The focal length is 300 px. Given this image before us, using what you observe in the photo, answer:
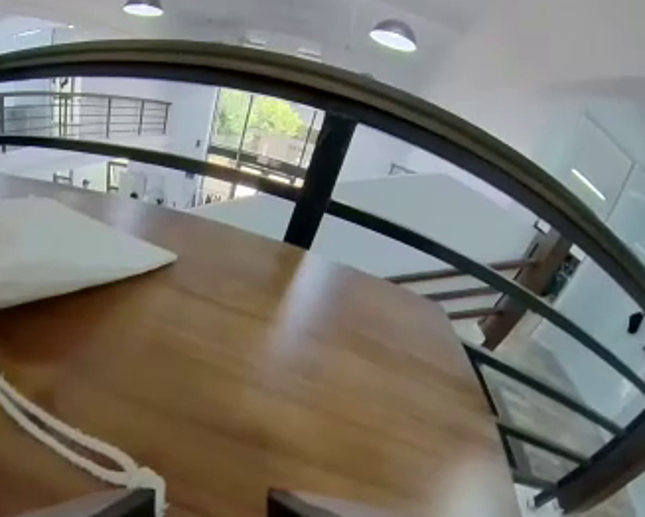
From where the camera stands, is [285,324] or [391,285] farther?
[391,285]

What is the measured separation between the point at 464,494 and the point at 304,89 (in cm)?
59.5

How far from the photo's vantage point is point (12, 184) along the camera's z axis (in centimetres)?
37.6

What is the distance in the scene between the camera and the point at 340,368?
0.846 feet

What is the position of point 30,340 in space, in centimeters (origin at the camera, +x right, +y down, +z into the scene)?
(-20.4, 4.8, 13.8)

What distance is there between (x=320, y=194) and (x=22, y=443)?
58.2cm

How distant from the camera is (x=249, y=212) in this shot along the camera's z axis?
2024mm

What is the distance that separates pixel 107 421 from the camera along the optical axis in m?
0.121

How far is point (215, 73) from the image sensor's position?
20.42 inches

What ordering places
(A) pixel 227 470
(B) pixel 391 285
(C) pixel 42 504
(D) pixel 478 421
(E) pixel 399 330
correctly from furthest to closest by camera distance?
(B) pixel 391 285 → (E) pixel 399 330 → (D) pixel 478 421 → (A) pixel 227 470 → (C) pixel 42 504

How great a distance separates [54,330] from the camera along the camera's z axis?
0.512ft

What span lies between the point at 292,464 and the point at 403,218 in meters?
2.059

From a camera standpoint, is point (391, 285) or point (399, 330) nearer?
point (399, 330)

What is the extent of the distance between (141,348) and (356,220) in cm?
51.1

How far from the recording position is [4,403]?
92 mm

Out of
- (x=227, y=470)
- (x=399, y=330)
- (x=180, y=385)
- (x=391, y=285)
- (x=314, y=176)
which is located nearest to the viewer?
(x=227, y=470)

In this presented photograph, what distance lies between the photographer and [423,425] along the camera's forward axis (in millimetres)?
239

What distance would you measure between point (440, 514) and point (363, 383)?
119 mm

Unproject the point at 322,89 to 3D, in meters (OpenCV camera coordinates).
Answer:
(0.015, -0.294, 0.533)

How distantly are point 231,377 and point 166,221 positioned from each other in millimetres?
296

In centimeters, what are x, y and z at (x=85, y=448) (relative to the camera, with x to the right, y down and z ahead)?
(-12.1, 9.9, 10.1)

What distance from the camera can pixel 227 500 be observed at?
0.386 ft

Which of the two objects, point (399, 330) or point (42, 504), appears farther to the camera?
point (399, 330)
